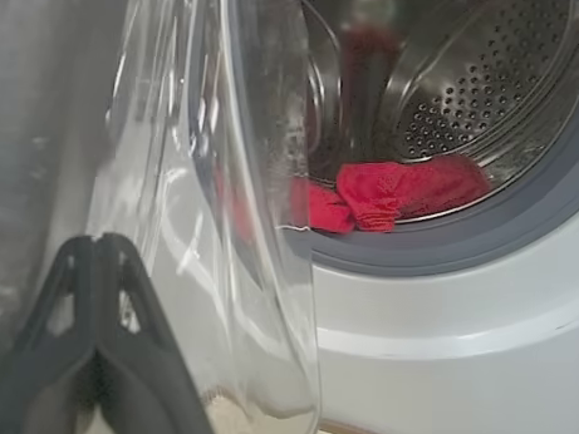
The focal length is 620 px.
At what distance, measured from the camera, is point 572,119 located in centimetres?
55.4

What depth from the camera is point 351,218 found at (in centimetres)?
61.3

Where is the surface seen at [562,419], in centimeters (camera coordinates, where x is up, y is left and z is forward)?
(-17.5, -22.7, 64.1)

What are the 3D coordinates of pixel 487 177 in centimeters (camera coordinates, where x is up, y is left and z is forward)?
(3.8, -17.4, 63.5)

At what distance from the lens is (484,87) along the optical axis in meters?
0.824

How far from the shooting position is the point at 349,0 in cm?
80.4

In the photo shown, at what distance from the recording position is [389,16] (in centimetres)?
80.6

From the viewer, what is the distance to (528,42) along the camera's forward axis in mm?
785

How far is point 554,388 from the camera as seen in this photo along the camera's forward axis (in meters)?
0.624

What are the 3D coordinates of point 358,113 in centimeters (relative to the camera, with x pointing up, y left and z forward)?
(13.7, -8.8, 86.7)

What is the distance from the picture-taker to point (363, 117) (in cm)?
86.6

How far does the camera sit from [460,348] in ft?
2.016
